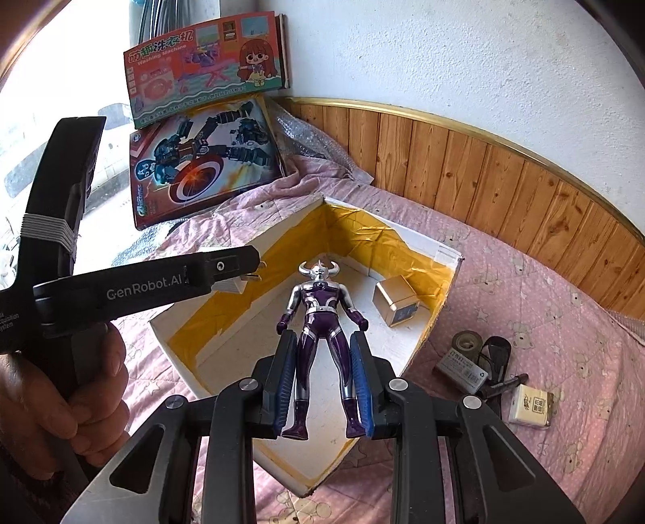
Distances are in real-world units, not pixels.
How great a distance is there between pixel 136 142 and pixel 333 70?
23.82 inches

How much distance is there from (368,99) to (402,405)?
0.66 meters

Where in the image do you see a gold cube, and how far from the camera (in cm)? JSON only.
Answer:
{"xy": [397, 300], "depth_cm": 32.0}

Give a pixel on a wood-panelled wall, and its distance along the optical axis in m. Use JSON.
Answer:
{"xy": [504, 181], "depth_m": 0.410}

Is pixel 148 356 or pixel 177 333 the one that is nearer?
pixel 177 333

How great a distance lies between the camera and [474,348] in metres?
0.29

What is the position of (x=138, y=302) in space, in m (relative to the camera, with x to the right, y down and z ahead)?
(-0.071, 0.011, 0.076)

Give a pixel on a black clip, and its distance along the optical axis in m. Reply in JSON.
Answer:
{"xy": [498, 355], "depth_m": 0.271}

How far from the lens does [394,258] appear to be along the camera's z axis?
1.169 ft

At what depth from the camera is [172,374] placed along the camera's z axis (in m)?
0.29

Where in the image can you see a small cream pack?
(532, 405)

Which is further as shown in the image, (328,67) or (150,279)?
(328,67)

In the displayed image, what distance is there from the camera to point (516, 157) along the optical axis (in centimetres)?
35.8

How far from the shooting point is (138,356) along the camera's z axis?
0.30 meters

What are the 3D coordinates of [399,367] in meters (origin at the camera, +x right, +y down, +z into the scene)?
(0.101, 0.123, 0.300)

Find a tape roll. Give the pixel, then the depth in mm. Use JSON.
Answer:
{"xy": [467, 343], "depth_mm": 301}

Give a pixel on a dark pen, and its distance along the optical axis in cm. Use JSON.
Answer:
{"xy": [506, 383], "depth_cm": 23.3}

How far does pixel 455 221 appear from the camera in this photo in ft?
1.74

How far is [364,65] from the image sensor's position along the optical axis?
450 mm

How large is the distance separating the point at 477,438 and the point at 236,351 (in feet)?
1.06

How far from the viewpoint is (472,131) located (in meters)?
0.39

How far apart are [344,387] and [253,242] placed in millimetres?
237

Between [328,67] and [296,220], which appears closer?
[296,220]
